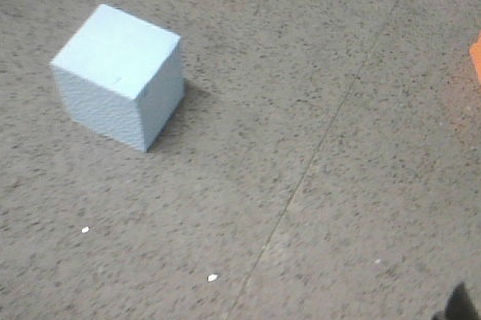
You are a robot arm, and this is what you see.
| camera depth of the pale blue foam cube seen at x=118, y=69 (millimeters) | 317 |
| the pale blue foam cube seen at x=118, y=69 width across (millimeters) | 85 |
